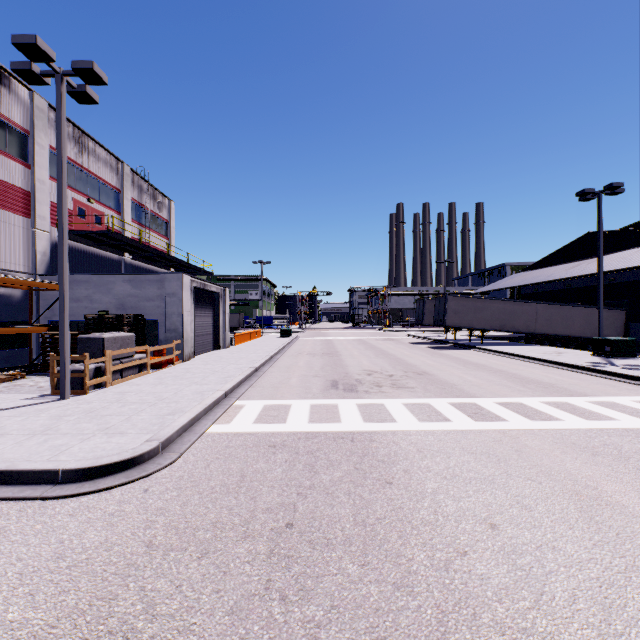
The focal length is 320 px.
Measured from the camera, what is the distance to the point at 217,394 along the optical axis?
9.96m

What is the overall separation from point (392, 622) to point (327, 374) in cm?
1217

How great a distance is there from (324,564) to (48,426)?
284 inches

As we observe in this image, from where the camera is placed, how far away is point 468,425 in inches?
305

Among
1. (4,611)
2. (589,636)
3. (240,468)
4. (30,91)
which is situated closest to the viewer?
(589,636)

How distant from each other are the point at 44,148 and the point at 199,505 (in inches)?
906

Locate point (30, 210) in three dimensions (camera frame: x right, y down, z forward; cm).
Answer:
(-1578, -597, 1744)

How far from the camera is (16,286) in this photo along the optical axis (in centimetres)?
1636

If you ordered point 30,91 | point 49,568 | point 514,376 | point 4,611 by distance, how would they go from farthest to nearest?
point 30,91
point 514,376
point 49,568
point 4,611

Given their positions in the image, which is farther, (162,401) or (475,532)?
(162,401)

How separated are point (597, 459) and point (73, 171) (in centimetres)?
2845

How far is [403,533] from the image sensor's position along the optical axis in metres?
3.91

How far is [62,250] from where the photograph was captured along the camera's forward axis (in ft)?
31.4

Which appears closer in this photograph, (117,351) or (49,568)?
(49,568)

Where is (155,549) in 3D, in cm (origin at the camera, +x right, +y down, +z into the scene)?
(-189, 264, 368)

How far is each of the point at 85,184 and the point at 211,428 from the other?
22.7m

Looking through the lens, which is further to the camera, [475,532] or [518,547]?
[475,532]

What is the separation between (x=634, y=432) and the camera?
7188 millimetres

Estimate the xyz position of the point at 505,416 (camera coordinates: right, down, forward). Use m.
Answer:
(4.88, 2.54, 8.42)

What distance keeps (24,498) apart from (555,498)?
7736mm

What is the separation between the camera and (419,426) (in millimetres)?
7723

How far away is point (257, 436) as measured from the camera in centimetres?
717

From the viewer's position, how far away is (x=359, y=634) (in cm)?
267
